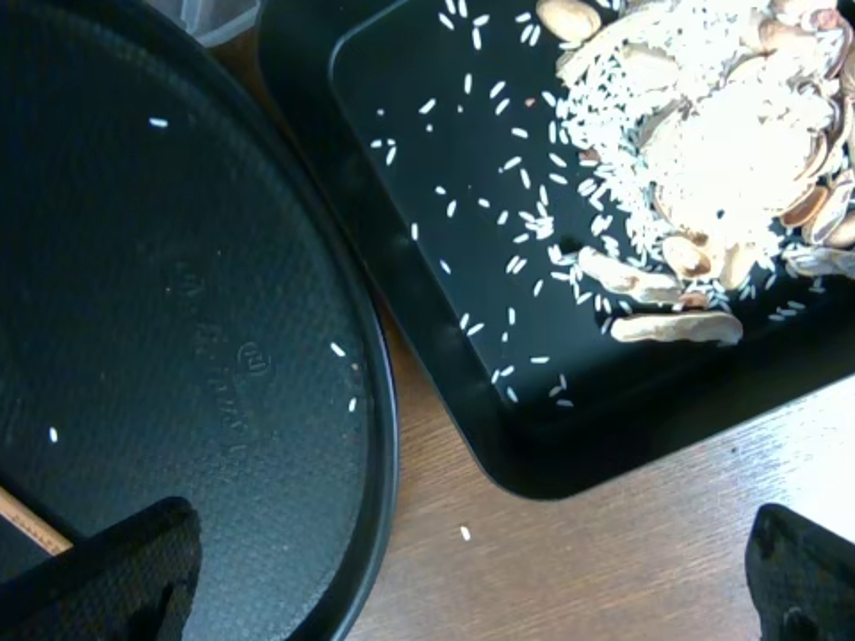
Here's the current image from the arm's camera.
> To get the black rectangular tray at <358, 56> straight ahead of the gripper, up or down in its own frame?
The gripper should go up.
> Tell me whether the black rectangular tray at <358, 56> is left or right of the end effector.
Should be left.
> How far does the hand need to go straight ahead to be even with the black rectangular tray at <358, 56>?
Close to 0.154 m.
